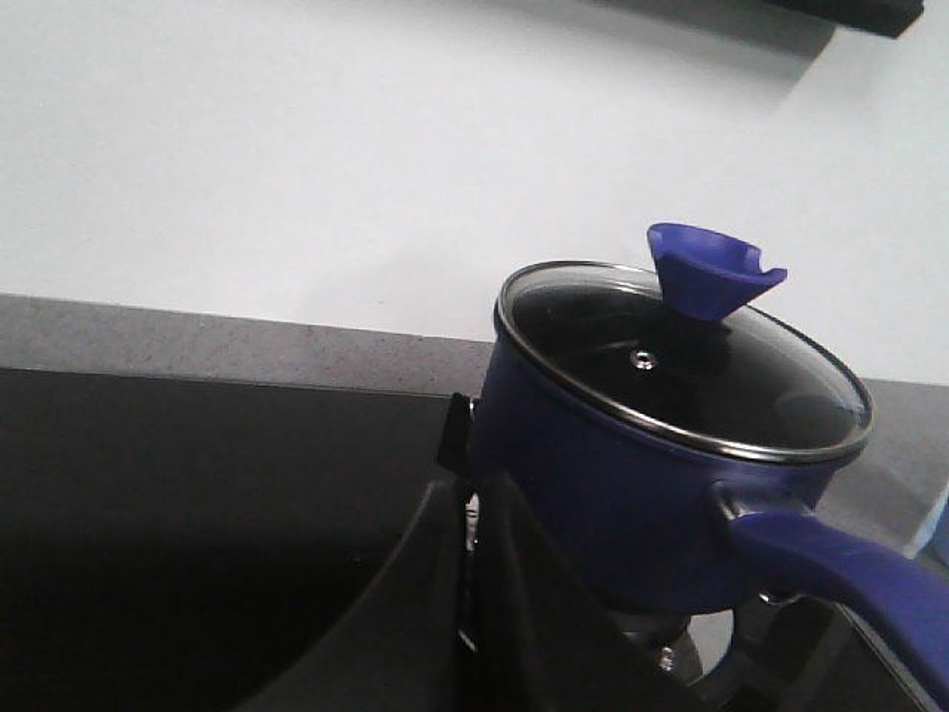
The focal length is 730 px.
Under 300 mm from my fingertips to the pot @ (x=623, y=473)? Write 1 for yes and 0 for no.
1

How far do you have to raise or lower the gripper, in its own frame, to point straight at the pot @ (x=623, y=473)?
It's 7.5 cm down.

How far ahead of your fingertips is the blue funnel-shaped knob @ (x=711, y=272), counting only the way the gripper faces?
I'd say 17.7 cm.

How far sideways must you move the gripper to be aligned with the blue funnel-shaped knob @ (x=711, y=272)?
That's 9.5 cm right.

